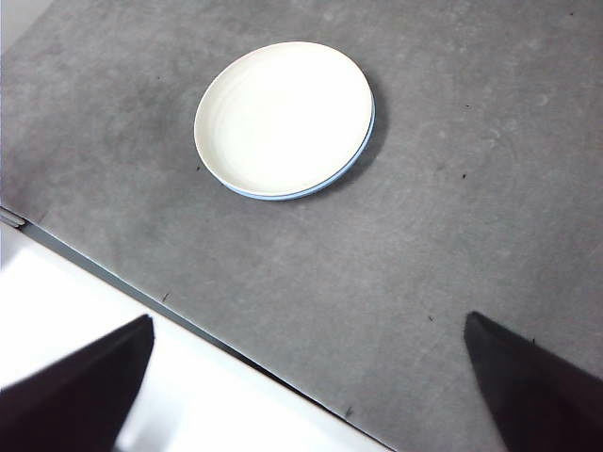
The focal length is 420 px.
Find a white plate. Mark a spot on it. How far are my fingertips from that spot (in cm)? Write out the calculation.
Where the fingertips would meet: at (312, 326), depth ≈ 12.3 cm
White plate: at (283, 117), depth ≈ 50.0 cm
Ahead = object depth − fingertip depth = 50.0 − 12.3 = 37.7 cm
Right of the fingertips ≈ -3.2 cm
Down from the fingertips ≈ -15.7 cm
Straight-line distance = √(ahead² + right² + down²) = √(37.7² + (-3.2)² + (-15.7)²) = 41.0 cm
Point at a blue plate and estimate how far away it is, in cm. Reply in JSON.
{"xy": [352, 161], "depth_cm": 44.3}
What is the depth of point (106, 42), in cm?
65.8
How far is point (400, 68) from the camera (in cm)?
50.4
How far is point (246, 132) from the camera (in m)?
0.502
